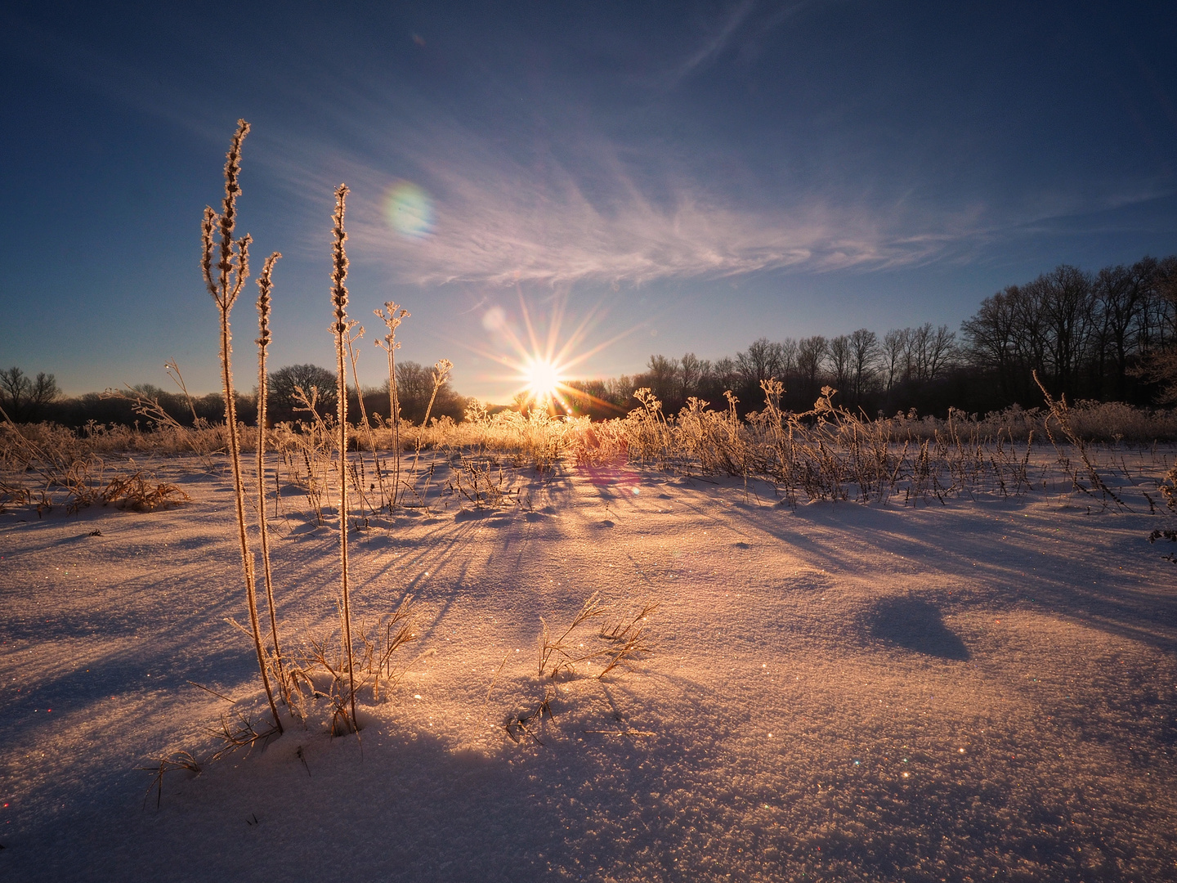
(1) I'd like to know the distance between the dead vegetation clump at (583, 653) and the dried seed head at (339, 262). I need it in mm. Number only.
Solution: 634
(2) Answer this for the image: the dead vegetation clump at (583, 653) closer to the camera than the dried seed head at (339, 262)? Write 1 for yes and 0 for no.
Solution: 0
